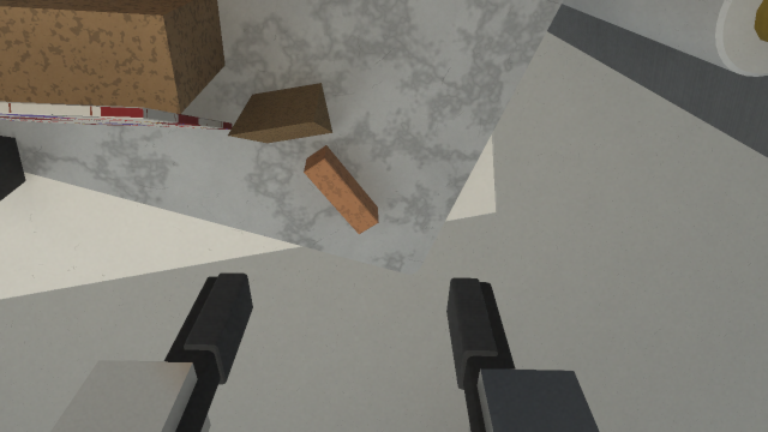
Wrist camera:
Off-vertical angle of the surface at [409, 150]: 90 deg
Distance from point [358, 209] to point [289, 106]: 0.101 metres
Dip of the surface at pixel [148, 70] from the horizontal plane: 0 deg
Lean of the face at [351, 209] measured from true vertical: 90 deg
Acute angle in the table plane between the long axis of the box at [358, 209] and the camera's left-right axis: 56 deg
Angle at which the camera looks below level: 57 deg
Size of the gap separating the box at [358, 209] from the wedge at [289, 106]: 0.009 metres
